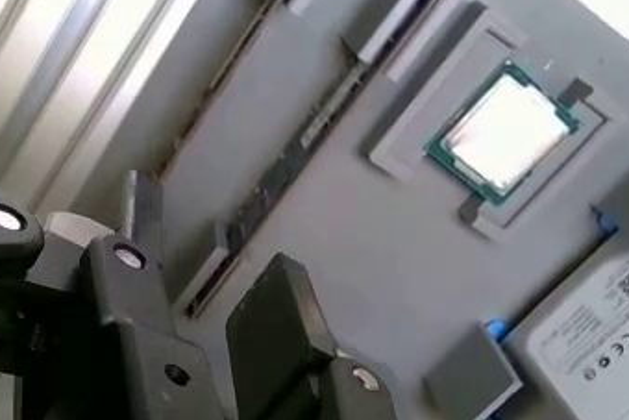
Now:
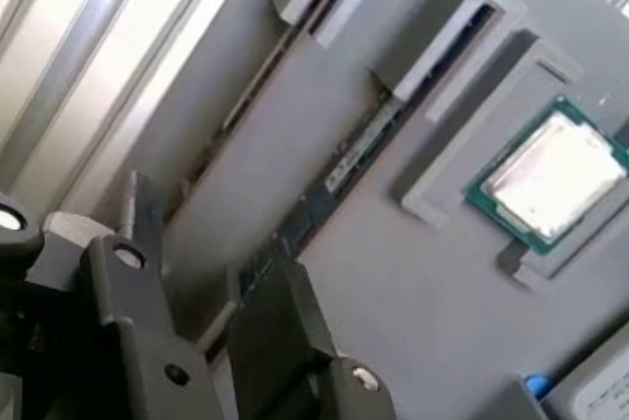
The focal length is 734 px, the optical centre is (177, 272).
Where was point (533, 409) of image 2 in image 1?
[493, 350]
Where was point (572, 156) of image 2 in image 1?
[520, 114]
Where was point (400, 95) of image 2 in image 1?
[364, 58]
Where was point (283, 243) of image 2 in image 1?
[265, 196]
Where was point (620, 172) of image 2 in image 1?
[563, 129]
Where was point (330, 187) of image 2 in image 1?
[304, 144]
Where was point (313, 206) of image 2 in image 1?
[291, 162]
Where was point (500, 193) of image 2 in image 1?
[457, 148]
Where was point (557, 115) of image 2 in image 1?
[506, 78]
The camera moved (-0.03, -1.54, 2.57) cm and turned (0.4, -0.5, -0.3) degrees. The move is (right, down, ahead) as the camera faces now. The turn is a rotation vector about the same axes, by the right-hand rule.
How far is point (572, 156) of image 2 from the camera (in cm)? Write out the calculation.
Match in image 1: (520, 114)
Lens distortion: small
With the camera's turn undone = (520, 114) rotated by (-0.4, 0.5, 0.3) degrees = (528, 121)
Parallax in x = 528 - 572 = -44 px
Pixels from centre = 528 - 177 = 351 px
Depth = (focal length * move right - pixels from centre * move ahead) / parallax = (734 * (-0.03) - 351 * 2.57) / (-44) = (-22.02 - 902.07) / (-44) = -924.09 / (-44) = 21.0 cm
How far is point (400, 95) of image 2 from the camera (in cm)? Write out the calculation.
Match in image 1: (364, 58)
Lens distortion: small
With the camera's turn undone = (364, 58) rotated by (-0.4, 0.5, 0.3) degrees = (372, 64)
Parallax in y = 64 - 95 = -31 px
Pixels from centre = 64 - 272 = -208 px
Depth = (focal length * move down - pixels from centre * move ahead) / parallax = (734 * (-1.54) - (-208) * 2.57) / (-31) = (-1130.36 - (-534.56)) / (-31) = -595.8 / (-31) = 19.2 cm
